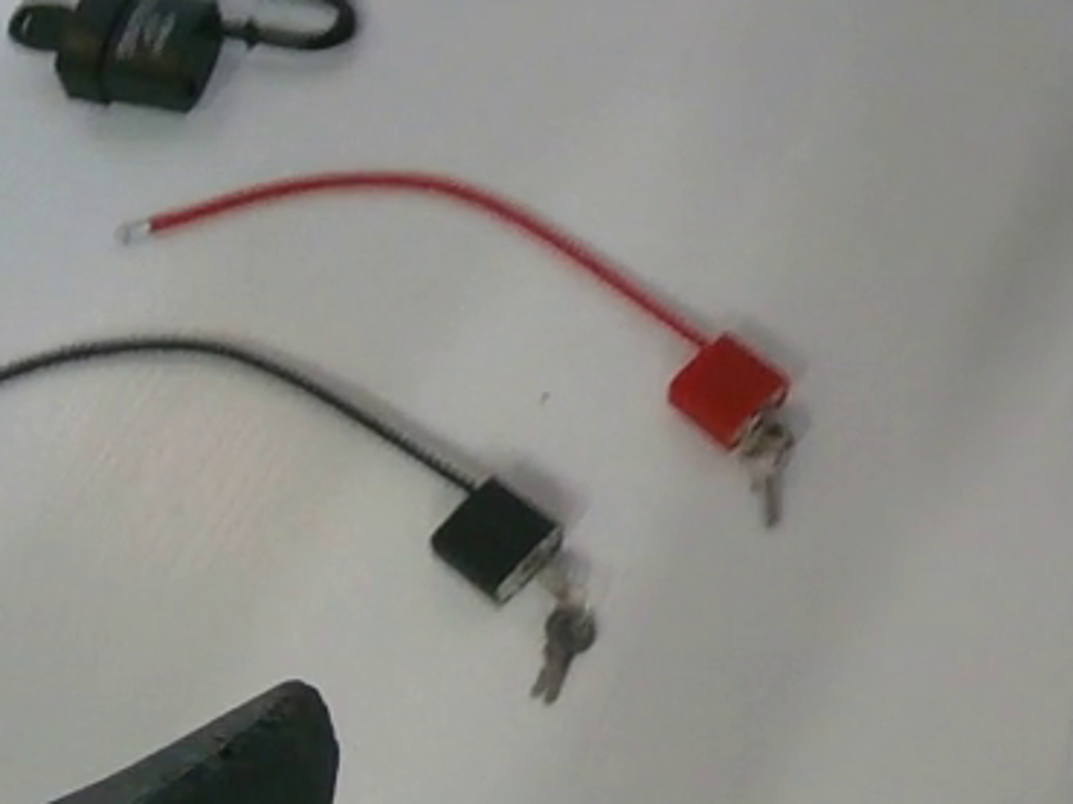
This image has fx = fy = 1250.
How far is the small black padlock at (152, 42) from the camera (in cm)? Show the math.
Physical span ≈ 12.6 cm
Opposite edges: (30, 47), (352, 35)
Span in the image = √((352 − 30)² + (47 − 35)²) = 322 px
Depth = focal length × physical span ÷ span in the image = 1250 × 12.6 ÷ 322 = 48.9 cm
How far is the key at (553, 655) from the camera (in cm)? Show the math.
Physical span ≈ 3.1 cm
Opposite edges: (534, 685), (585, 607)
Span in the image = √((585 − 534)² + (685 − 607)²) = 93 px
Depth = focal length × physical span ÷ span in the image = 1250 × 3.1 ÷ 93 = 41.7 cm
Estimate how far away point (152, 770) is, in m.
0.115
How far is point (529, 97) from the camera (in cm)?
51.5
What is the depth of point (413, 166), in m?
0.500
